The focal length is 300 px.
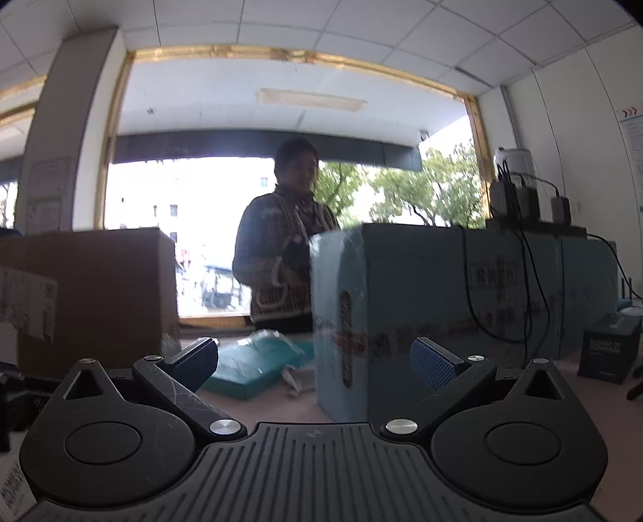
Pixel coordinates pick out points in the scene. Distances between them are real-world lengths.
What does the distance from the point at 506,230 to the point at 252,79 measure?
2840mm

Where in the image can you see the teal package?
(249, 368)

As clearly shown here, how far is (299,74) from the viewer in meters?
2.399

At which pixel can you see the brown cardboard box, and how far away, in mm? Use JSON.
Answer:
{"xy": [101, 297], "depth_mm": 288}

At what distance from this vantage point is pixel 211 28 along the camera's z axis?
161.3 cm

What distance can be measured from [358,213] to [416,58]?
2102 mm

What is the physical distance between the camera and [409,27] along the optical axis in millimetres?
1617

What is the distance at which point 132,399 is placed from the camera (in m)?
0.071

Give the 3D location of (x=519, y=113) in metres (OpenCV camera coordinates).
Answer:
(1.910, -1.439, 2.016)

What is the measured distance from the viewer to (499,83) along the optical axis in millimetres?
2084

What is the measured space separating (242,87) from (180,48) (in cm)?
86.3

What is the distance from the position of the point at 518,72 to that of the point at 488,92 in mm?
475

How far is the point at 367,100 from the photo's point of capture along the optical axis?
286.4 cm

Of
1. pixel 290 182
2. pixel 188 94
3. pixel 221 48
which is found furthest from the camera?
pixel 188 94

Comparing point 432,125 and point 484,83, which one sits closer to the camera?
point 484,83

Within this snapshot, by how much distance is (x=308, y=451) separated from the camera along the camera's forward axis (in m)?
0.051

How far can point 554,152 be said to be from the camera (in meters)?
1.736

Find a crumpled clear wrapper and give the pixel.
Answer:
(297, 376)

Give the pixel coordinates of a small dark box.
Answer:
[609, 349]

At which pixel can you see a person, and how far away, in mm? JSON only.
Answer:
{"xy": [285, 257], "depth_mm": 1036}

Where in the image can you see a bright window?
(181, 209)

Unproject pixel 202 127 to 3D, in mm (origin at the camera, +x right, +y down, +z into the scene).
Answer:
(-1368, -1755, 3253)

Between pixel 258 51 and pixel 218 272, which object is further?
pixel 218 272
